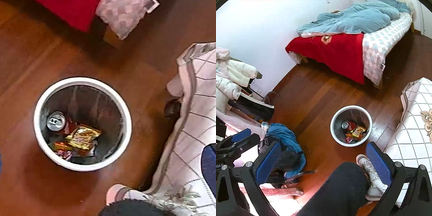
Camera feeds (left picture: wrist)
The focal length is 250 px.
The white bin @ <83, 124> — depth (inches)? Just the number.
32.8
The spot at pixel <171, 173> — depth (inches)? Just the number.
21.6
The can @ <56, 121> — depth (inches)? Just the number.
27.4
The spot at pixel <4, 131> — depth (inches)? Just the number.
31.7
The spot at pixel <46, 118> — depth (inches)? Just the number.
27.4
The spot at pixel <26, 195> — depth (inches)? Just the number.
29.2
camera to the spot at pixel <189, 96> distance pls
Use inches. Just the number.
28.7
